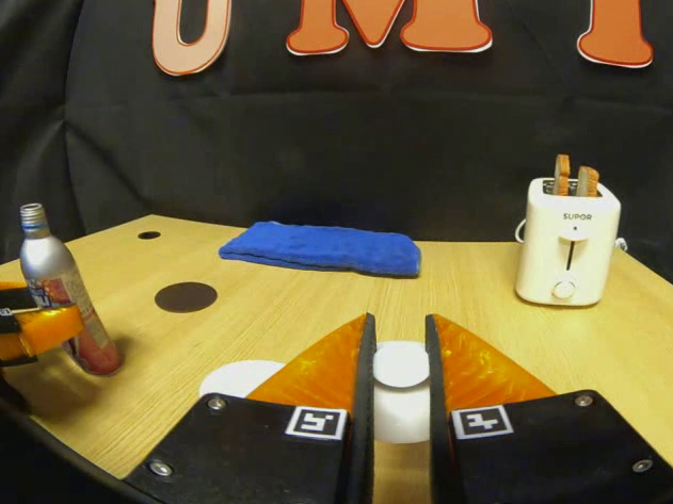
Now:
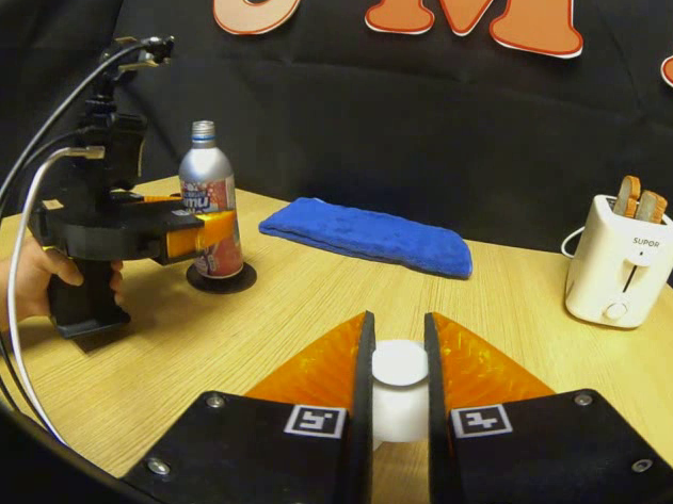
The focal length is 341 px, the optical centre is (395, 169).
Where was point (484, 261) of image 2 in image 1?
[434, 258]
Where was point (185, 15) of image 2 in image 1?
[128, 61]
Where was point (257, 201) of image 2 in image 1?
[217, 231]
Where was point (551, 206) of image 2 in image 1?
[495, 196]
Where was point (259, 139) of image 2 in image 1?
[213, 172]
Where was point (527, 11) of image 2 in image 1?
[433, 13]
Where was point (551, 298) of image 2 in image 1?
[503, 286]
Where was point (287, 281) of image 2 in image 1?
[245, 297]
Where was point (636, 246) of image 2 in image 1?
[567, 222]
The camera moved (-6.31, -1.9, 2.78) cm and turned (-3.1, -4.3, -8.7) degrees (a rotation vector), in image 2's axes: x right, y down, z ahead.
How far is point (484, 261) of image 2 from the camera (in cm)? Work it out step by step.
Same point in image 1: (434, 258)
Lens distortion: too large to triangulate
Depth ≈ 54.6 cm
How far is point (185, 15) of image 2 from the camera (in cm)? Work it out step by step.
Same point in image 1: (128, 61)
Lens distortion: too large to triangulate
Depth ≈ 65.5 cm
